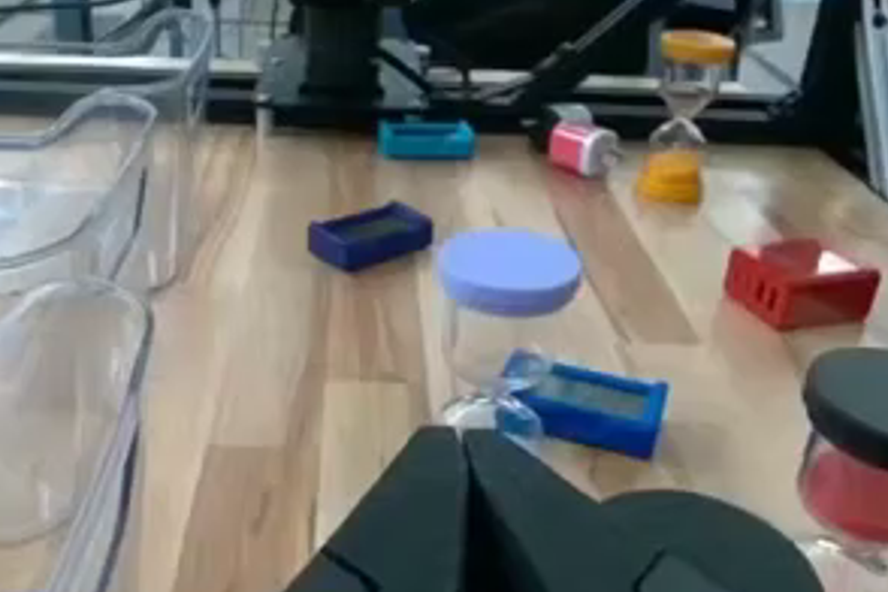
Question: How long would the red charger be if I held it up to a ruler? Round it.
Answer: 7 cm.

